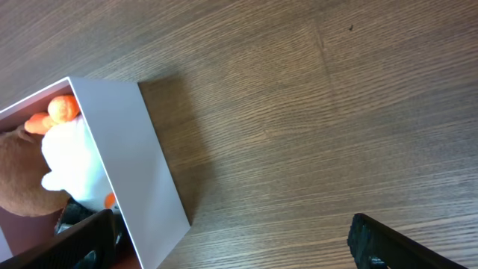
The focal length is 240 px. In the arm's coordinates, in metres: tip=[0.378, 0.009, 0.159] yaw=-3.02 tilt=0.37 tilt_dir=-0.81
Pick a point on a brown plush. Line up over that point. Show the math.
Brown plush: at (27, 200)
Where the gripper would land: (274, 145)
Offset right in the picture: about -0.256 m
Offset up in the picture: about -0.060 m
Picture right, in the arm's axes = (cos(yaw), sin(yaw)) = (cos(-3.02), sin(-3.02)) = (-0.993, -0.121)
Picture up, in the arm's axes = (-sin(yaw), cos(yaw)) = (0.121, -0.993)
Move = offset right * picture right + offset up * picture up = -0.256 * (-0.993, -0.121) + (-0.060) * (0.121, -0.993) = (0.247, 0.091) m
New position = tip + move = (0.378, 0.009) + (0.247, 0.091) = (0.625, 0.100) m
Distance to move = sqrt(0.247^2 + 0.091^2) = 0.263 m
Lined up before the move (within 0.02 m)? 0.263 >= 0.02, so no
